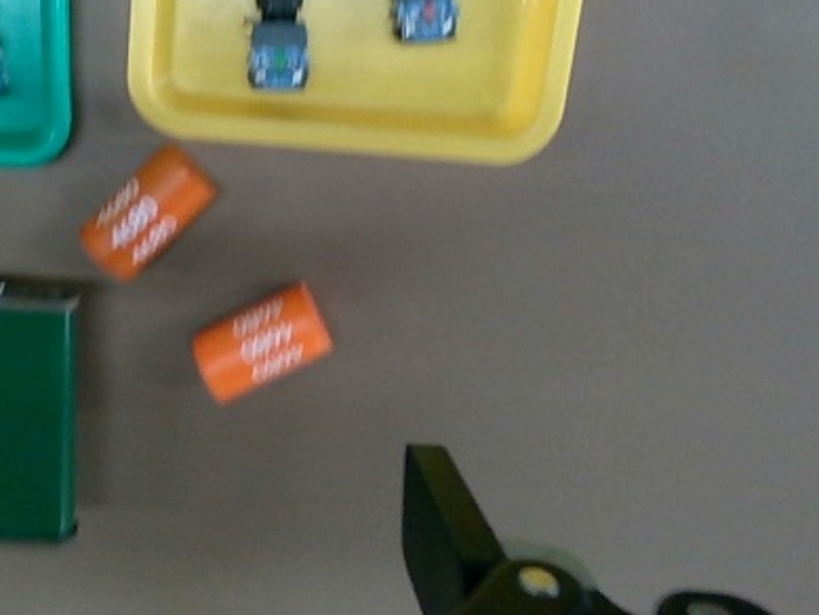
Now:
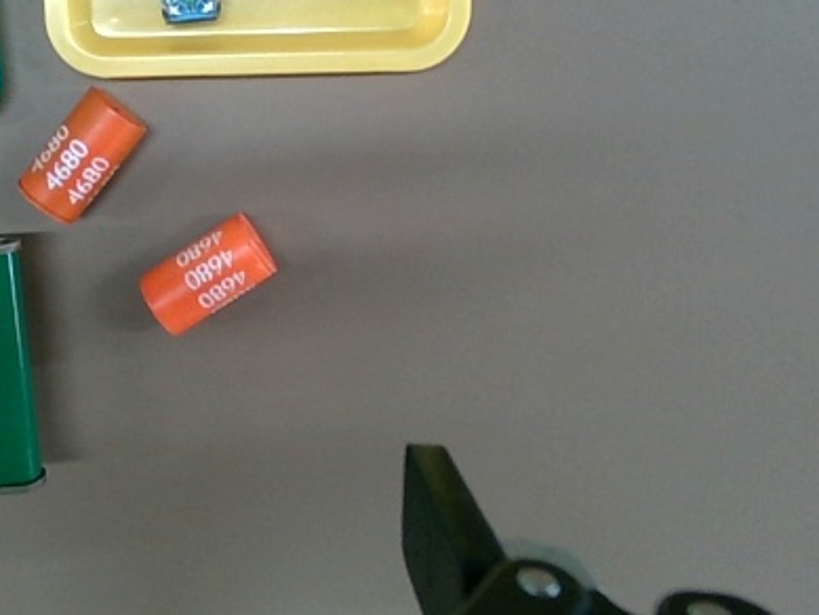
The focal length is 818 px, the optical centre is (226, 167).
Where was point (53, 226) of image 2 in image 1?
[110, 278]
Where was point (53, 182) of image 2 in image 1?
[118, 237]
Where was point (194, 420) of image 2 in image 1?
[227, 481]
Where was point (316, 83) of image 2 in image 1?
[394, 161]
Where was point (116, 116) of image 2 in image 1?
[189, 178]
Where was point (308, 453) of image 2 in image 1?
[337, 524]
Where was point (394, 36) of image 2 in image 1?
[480, 124]
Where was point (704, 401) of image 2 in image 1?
[737, 512]
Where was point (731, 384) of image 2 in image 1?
[766, 499]
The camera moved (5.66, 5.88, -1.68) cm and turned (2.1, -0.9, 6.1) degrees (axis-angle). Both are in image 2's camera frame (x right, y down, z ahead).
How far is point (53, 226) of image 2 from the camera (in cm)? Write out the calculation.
Same point in image 1: (110, 278)
Lens distortion: small
Without the rotation = (110, 278) rotated by (-2.1, 0.9, -6.1) degrees = (136, 319)
Parallax in y = 319 - 226 = 93 px
Pixels from centre = 319 - 167 = 152 px
Depth = (focal length * move down - pixels from centre * move ahead) / parallax = (818 * 5.88 - 152 * (-1.68)) / 93 = (4809.84 - (-255.36)) / 93 = 5065.2 / 93 = 54.5 cm
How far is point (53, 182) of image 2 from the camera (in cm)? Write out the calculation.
Same point in image 1: (118, 237)
Lens distortion: small
Without the rotation = (118, 237) rotated by (-2.1, 0.9, -6.1) degrees = (140, 278)
Parallax in y = 278 - 182 = 96 px
Pixels from centre = 278 - 167 = 111 px
Depth = (focal length * move down - pixels from centre * move ahead) / parallax = (818 * 5.88 - 111 * (-1.68)) / 96 = (4809.84 - (-186.48)) / 96 = 4996.32 / 96 = 52.0 cm
